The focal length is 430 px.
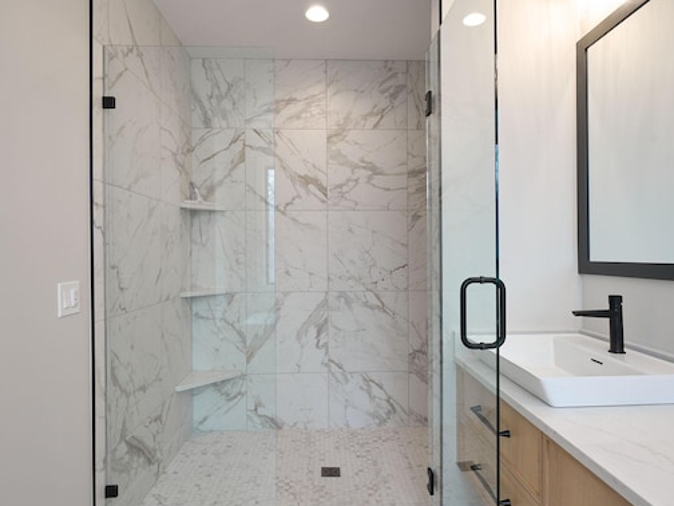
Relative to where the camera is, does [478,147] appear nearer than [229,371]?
Yes

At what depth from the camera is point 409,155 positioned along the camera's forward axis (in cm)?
313

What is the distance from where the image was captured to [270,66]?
1.91 meters

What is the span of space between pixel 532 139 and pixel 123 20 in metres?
1.99

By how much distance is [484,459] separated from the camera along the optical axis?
4.68ft

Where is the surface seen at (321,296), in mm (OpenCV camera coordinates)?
(-113, 318, 3142)

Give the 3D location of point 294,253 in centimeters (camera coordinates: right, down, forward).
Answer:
(-31, 0, 313)

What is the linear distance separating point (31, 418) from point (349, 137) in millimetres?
2473

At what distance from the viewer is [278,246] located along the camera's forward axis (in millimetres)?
3137

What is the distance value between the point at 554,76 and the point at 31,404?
2431mm

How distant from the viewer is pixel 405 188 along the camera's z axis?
314 cm

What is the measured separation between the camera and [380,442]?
290 cm

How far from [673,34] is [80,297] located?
2.35 m

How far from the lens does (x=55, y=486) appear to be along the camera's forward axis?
1.52 m

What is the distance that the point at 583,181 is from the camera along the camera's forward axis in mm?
1895

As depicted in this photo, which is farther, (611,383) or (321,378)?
(321,378)

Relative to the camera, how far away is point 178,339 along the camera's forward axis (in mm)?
2121

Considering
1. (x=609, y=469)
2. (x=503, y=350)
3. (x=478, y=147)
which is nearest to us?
(x=609, y=469)

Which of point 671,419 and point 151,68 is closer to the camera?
point 671,419

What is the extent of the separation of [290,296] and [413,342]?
3.18ft

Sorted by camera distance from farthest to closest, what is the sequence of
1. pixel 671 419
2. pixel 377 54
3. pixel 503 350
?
1. pixel 377 54
2. pixel 503 350
3. pixel 671 419

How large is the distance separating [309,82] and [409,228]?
1.29m

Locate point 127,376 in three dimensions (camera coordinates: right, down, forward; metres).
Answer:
(-0.95, 0.56, 1.95)
